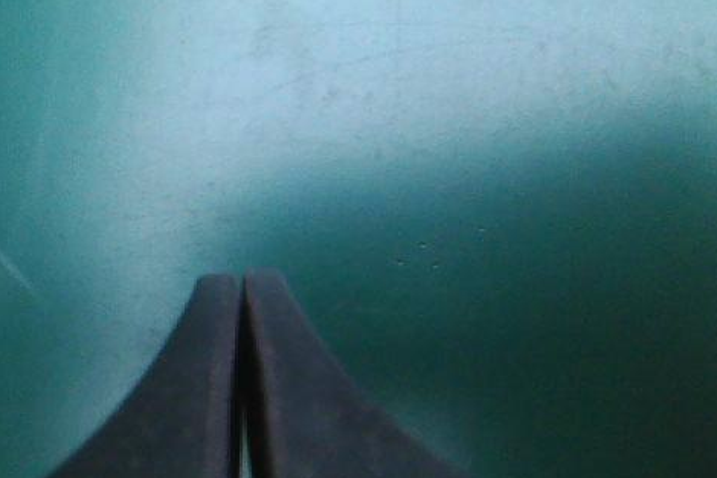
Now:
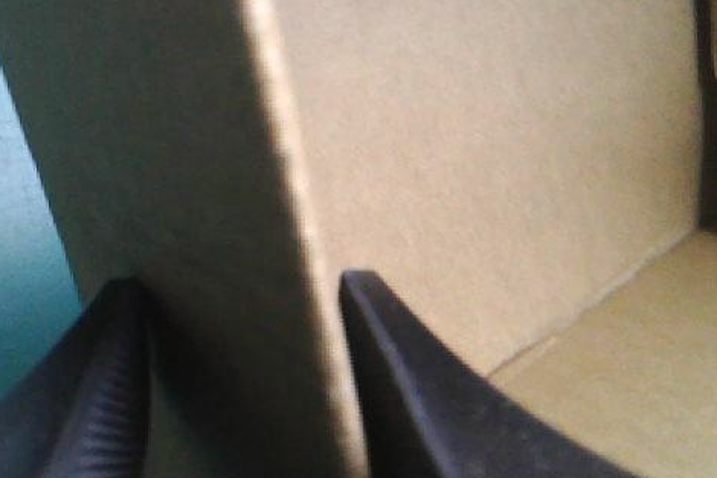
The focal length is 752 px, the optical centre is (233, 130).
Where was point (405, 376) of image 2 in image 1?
on the gripper
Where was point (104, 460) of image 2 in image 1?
on the gripper
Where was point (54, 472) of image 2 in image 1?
on the gripper
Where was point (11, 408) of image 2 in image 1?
on the gripper
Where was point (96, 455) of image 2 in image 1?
on the gripper
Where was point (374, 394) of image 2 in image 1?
on the gripper
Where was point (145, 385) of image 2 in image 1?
on the gripper
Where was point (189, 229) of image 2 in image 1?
out of view
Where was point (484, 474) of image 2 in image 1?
on the gripper
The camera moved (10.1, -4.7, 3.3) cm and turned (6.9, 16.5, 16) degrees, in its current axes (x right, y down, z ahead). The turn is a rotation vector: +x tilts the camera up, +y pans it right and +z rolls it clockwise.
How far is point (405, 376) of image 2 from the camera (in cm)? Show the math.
Same point in image 1: it moves with the camera, so can't triangulate
Depth by eye ≈ 8.5 cm
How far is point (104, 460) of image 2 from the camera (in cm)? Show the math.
Same point in image 1: it moves with the camera, so can't triangulate
Depth by eye ≈ 8.6 cm
